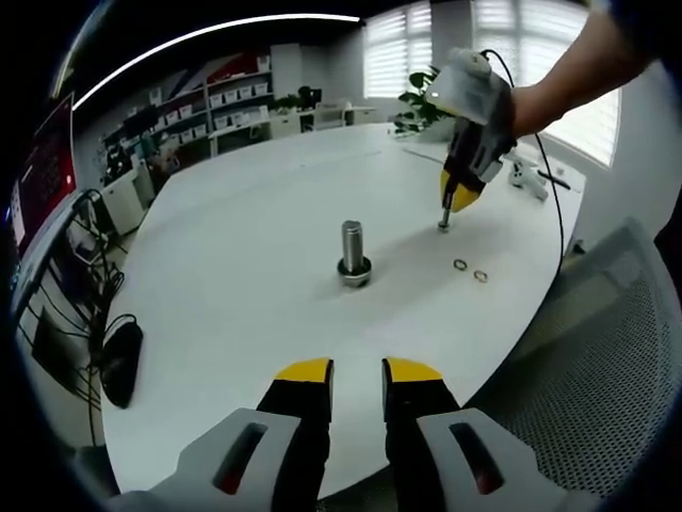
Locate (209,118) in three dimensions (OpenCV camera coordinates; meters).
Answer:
(-3.081, -2.991, 3.368)

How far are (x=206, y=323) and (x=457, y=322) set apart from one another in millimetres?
265

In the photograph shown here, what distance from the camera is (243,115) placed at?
2413 millimetres

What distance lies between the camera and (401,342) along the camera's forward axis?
190 mm

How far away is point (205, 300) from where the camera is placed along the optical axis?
227 millimetres

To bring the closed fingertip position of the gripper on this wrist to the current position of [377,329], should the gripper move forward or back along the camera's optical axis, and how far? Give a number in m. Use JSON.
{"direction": "forward", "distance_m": 0.078}

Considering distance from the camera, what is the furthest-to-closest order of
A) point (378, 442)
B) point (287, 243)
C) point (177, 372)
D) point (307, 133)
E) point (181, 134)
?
point (181, 134)
point (307, 133)
point (287, 243)
point (177, 372)
point (378, 442)

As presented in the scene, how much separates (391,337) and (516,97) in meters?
0.287

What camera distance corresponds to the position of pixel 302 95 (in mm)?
3002

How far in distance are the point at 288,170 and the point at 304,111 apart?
9.565ft

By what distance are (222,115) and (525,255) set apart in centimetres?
539.2

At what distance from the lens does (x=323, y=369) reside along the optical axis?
0.306 ft

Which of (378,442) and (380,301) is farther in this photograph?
(380,301)

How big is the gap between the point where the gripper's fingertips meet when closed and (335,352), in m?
0.069

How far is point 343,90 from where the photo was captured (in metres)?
3.820

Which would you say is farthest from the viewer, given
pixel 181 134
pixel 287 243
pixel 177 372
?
pixel 181 134

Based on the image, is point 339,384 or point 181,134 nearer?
point 339,384

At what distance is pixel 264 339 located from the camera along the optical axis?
0.633 ft

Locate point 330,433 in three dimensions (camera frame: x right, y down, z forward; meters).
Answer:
(-0.017, 0.129, 0.131)

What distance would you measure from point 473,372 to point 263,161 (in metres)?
0.750

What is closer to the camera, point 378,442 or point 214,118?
point 378,442

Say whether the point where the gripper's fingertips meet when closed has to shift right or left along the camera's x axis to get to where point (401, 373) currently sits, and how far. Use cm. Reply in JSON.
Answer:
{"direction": "right", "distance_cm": 2.3}

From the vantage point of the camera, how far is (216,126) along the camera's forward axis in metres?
3.538

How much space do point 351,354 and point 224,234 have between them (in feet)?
0.946

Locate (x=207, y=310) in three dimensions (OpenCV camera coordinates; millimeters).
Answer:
(-169, 59, 215)

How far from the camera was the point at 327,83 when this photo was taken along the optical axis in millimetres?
4019

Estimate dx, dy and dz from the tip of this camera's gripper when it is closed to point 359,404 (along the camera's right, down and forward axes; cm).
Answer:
(0.7, 6.1, 2.5)
